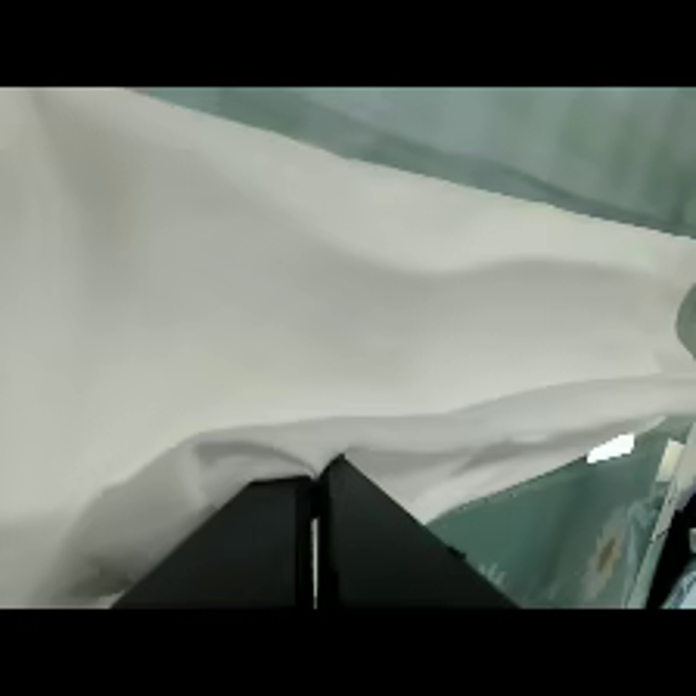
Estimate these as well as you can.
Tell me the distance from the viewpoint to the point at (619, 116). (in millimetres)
approximately 434 millimetres
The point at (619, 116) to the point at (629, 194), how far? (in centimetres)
approximately 6.2 centimetres
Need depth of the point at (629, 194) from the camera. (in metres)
approximately 0.478 metres
